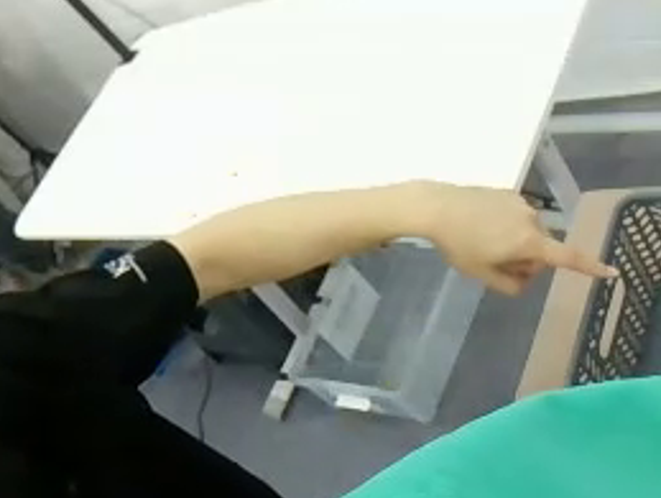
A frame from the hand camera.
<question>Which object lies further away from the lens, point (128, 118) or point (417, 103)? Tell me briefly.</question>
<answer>I think point (128, 118).</answer>
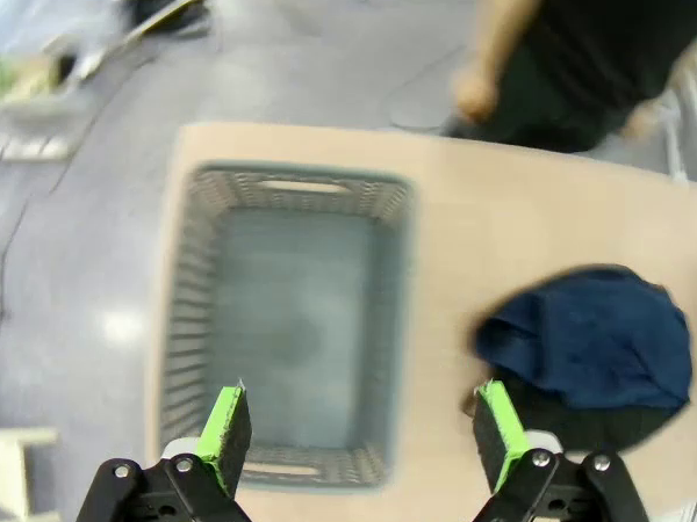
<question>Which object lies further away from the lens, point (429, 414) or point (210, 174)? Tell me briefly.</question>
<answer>I think point (429, 414).</answer>
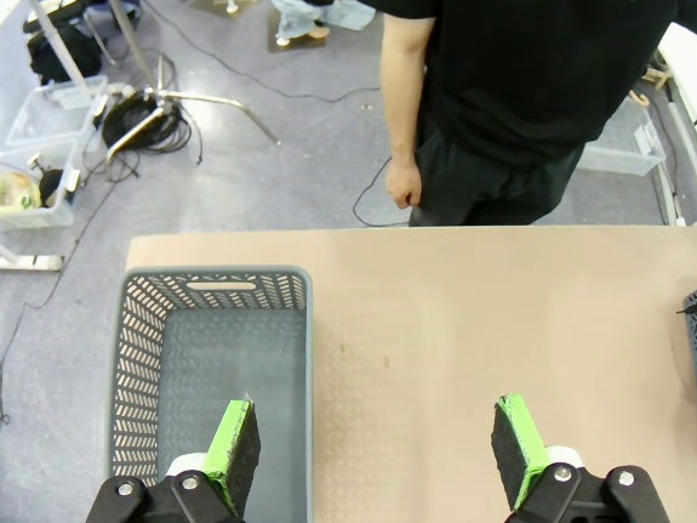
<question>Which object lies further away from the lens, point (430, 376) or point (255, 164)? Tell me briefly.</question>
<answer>I think point (255, 164).</answer>
